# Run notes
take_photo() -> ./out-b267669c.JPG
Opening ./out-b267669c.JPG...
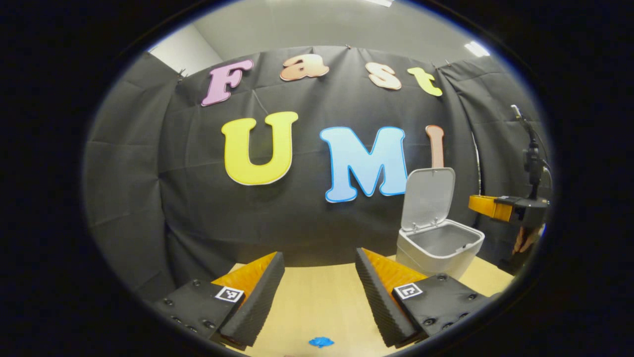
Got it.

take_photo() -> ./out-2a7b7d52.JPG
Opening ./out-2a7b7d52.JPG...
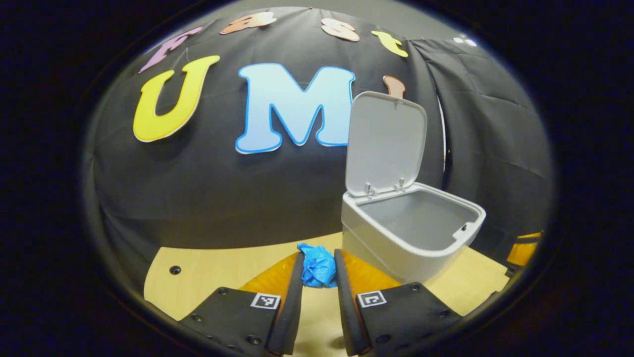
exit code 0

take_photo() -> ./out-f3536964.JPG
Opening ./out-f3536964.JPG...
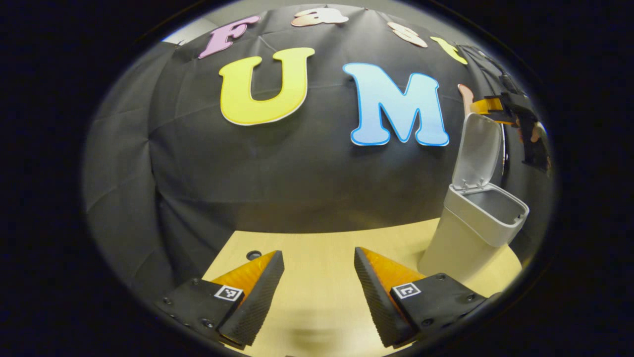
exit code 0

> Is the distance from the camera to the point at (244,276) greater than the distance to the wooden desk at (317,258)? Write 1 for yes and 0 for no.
0
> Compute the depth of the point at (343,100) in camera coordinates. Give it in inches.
16.3 inches
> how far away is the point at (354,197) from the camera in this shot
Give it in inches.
20.7 inches
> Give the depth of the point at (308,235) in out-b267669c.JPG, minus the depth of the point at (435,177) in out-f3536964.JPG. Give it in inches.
5.3 inches
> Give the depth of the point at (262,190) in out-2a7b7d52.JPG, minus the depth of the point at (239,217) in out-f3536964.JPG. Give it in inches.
-4.6 inches
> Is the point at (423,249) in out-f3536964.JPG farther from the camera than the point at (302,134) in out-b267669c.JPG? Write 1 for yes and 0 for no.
0
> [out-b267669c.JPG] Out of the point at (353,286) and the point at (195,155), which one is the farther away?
the point at (195,155)
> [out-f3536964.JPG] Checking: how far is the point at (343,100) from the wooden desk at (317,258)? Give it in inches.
22.4 inches
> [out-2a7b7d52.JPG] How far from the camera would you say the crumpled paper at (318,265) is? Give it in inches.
4.7 inches
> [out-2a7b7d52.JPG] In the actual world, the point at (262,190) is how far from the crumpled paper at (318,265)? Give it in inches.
14.5 inches
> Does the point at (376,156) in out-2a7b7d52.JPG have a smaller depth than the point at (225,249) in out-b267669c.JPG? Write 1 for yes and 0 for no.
1
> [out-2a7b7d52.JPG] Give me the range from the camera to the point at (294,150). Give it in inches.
17.4 inches
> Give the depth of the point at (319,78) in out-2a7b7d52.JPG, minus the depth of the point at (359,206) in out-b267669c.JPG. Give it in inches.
-8.9 inches
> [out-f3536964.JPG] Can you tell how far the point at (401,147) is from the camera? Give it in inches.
18.0 inches
